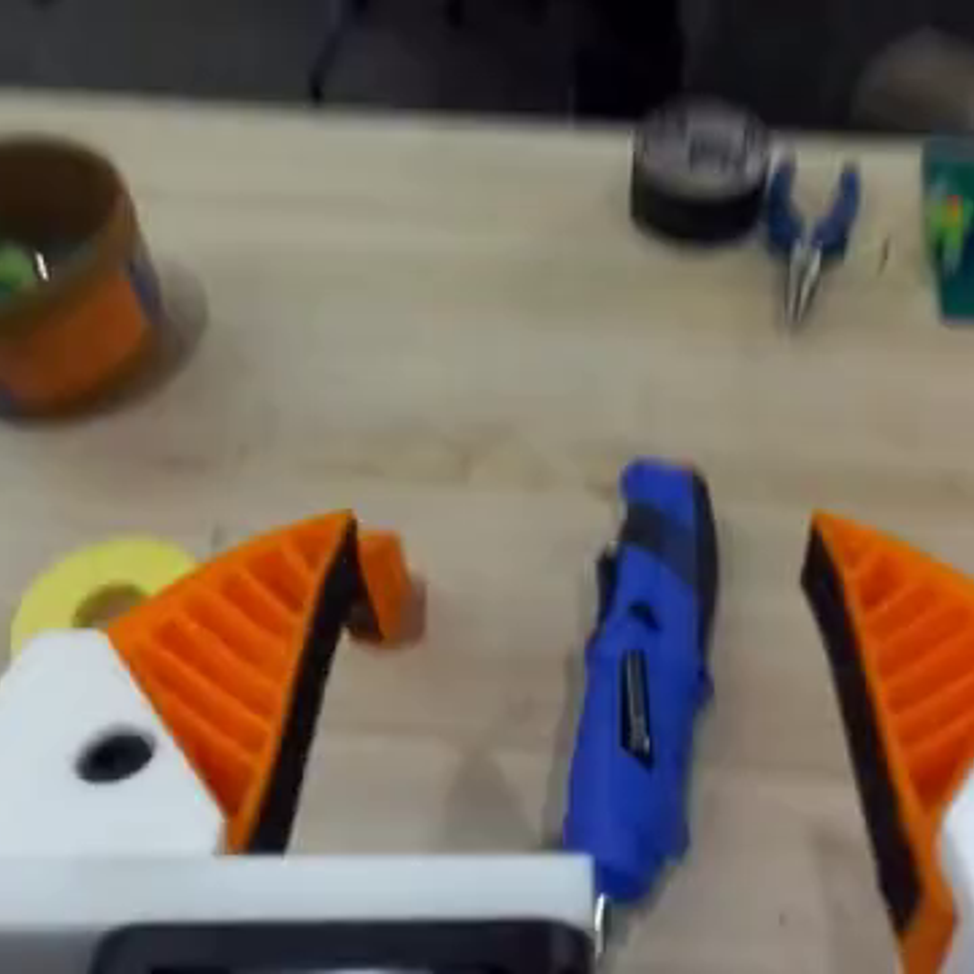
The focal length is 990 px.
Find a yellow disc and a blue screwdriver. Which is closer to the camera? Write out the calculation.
Yellow disc: at (123, 569), depth: about 47.0 cm
Blue screwdriver: at (645, 658), depth: about 41.5 cm
Comparison: 41.5 < 47.0
Closer: blue screwdriver
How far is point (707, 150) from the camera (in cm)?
61.6
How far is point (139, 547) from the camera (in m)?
0.47
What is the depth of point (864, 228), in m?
0.63
